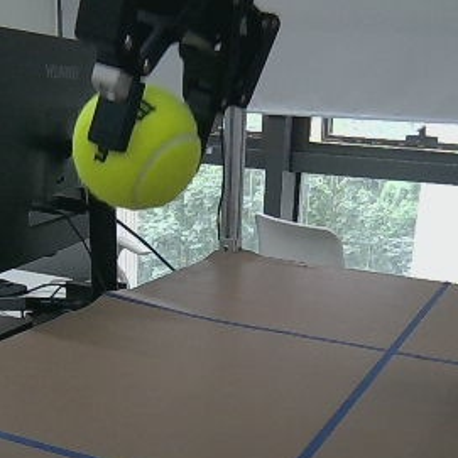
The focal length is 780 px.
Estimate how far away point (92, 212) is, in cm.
116.2
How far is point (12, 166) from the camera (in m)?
1.037
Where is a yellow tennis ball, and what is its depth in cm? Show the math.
Position in the image: (146, 176)
Edge pixels: (75, 162), (197, 135)
Size in the image = √((197 − 75)² + (162 − 135)²) = 125 px
True size ≈ 7.2 cm
Depth = focal length × true size / size in the image = 780 × 7.2 / 125 = 44.9 cm
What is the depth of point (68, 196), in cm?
120.8
